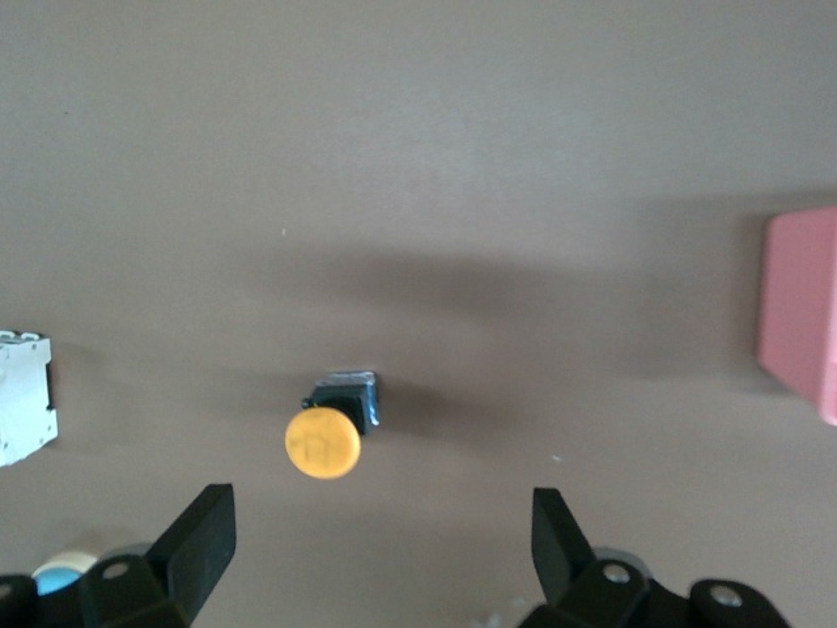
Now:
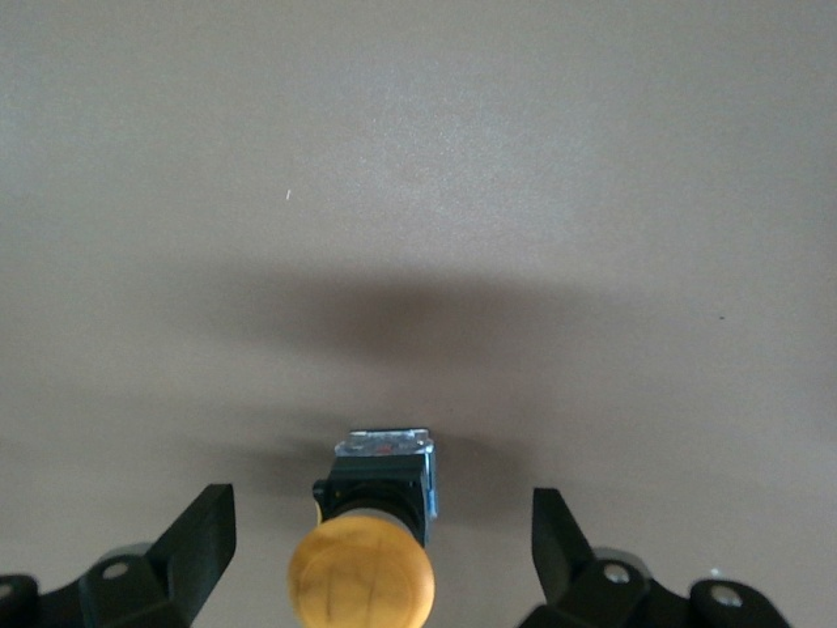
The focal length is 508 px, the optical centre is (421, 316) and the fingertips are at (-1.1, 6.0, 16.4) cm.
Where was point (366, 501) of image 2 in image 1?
[330, 406]
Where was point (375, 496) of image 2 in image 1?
[335, 404]
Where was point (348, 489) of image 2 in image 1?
[321, 402]
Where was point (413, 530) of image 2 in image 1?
[355, 423]
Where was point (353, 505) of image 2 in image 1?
[322, 407]
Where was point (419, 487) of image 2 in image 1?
[360, 401]
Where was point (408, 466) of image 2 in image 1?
[355, 390]
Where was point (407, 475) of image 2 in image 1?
[354, 395]
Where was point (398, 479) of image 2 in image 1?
[349, 397]
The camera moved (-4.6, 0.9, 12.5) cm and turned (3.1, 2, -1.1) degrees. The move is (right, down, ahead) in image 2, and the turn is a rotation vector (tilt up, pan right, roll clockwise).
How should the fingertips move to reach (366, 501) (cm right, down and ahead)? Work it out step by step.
In image 1: (330, 406)
Lens distortion: small
With the camera's turn undone = (330, 406) rotated by (-3.1, -2, 1.1) degrees = (308, 433)
Parallax in y = 433 - 501 = -68 px
Pixels from centre = 433 - 316 = 117 px
Depth = (focal length * move down - pixels from centre * move ahead) / parallax = (508 * 0.9 - 117 * 12.5) / (-68) = (457.2 - 1462.5) / (-68) = -1005.3 / (-68) = 14.8 cm
Right of the camera = (x - centre x) * depth / focal length = (366 - 421) * 14.8 / 508 = -1.6 cm
Down from the camera = (y - centre y) * depth / focal length = (501 - 316) * 14.8 / 508 = 5.4 cm
Offset = (right, down, depth) - fingertips = (-1.6, 5.4, 14.8) - (-1.1, 6.0, 16.4) = (-0.5, -0.6, -1.6) cm
If I closed now, would that point be between the fingertips? yes
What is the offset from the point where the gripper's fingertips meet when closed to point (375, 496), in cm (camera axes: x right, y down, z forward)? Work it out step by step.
In image 1: (335, 404)
Lens distortion: small
With the camera's turn undone = (335, 404) rotated by (-3.1, -2, 1.1) degrees = (314, 431)
Parallax in y = 431 - 496 = -65 px
Pixels from centre = 431 - 316 = 115 px
Depth = (focal length * move down - pixels from centre * move ahead) / parallax = (508 * 0.9 - 115 * 12.5) / (-65) = (457.2 - 1437.5) / (-65) = -980.3 / (-65) = 15.1 cm
Right of the camera = (x - centre x) * depth / focal length = (375 - 421) * 15.1 / 508 = -1.4 cm
Down from the camera = (y - centre y) * depth / focal length = (496 - 316) * 15.1 / 508 = 5.4 cm
Offset = (right, down, depth) - fingertips = (-1.4, 5.4, 15.1) - (-1.1, 6.0, 16.4) = (-0.3, -0.6, -1.3) cm
If I closed now, would that point be between the fingertips? yes
